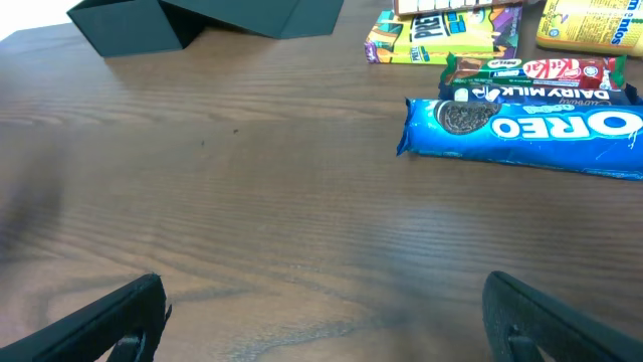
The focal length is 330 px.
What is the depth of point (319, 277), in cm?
22.7
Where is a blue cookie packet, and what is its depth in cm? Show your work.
Pixel: (570, 137)
Edges: (519, 164), (521, 104)
Apparent size = √((521 − 519)² + (164 − 104)²) = 60 px
Real size ≈ 4.2 cm
Depth = focal length × real size ÷ apparent size = 330 × 4.2 ÷ 60 = 23.1 cm
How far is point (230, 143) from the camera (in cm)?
34.0
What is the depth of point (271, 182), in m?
0.29
